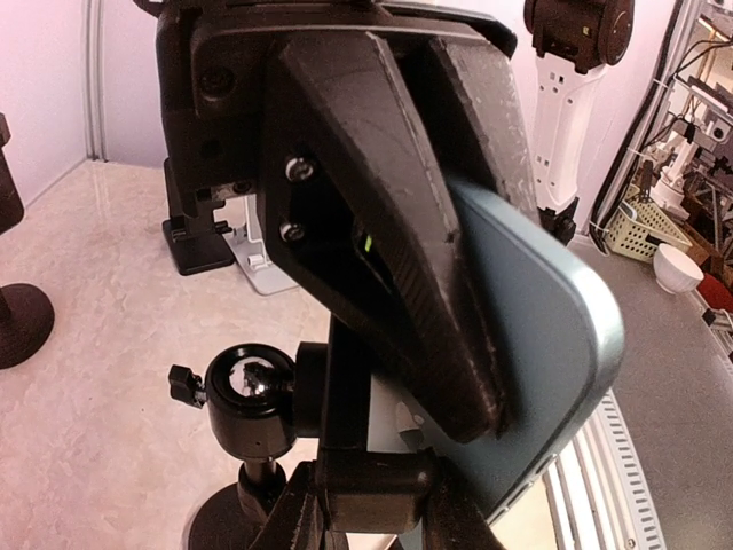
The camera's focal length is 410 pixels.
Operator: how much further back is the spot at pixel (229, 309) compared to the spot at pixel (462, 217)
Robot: About 34.4 centimeters.
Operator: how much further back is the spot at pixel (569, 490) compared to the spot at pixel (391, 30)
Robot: About 23.4 centimeters.
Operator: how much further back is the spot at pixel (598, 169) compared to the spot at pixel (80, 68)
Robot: About 15.5 centimeters.
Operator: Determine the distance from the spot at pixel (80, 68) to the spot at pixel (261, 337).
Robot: 61.1 centimeters
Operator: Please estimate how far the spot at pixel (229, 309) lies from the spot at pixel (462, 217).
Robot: It's about 38.3 centimeters.
